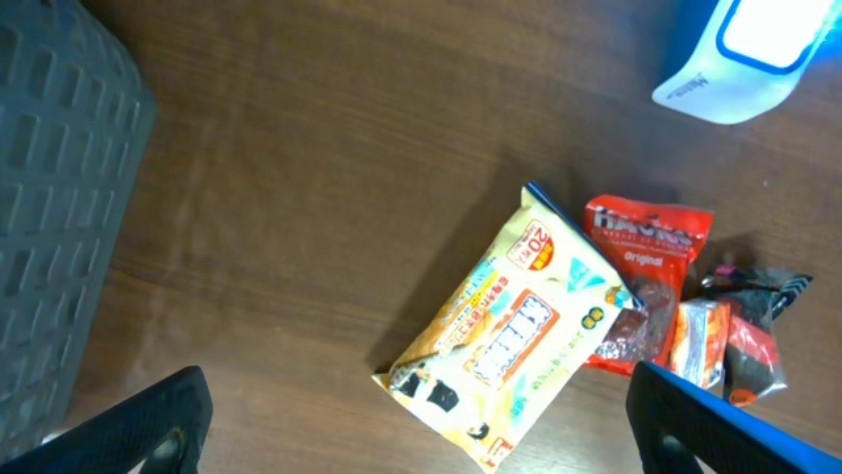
Should the gripper move up or down in the image if it needs to get away from the dark grid-walled bin at (76, 103)?
down
Which lateral side of the dark grid-walled bin at (76, 103), as seen in the photo, are the fingertips on?
right
With respect to the dark grid-walled bin at (76, 103), is the packet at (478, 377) on the right or the left as seen in the photo?
right
